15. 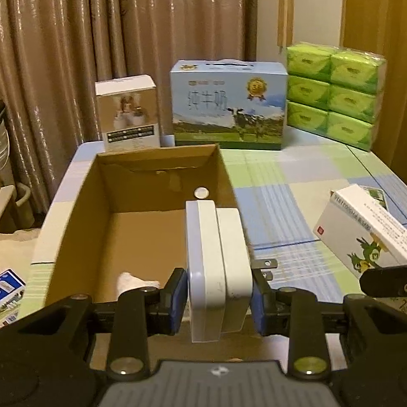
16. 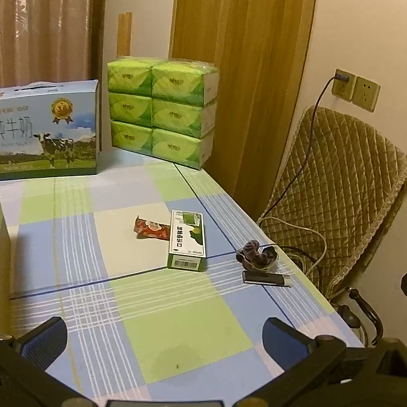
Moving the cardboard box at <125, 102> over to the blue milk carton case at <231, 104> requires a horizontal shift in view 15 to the right.
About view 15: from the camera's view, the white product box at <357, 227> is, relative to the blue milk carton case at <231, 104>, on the right.
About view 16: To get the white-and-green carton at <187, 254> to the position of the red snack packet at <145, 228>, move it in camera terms 2.7 inches left, 1.6 inches up and 2.4 inches forward.
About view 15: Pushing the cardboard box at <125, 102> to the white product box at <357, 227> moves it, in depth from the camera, closer
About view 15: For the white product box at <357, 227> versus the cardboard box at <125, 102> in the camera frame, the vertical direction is down.
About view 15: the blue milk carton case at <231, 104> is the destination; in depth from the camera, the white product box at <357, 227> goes farther
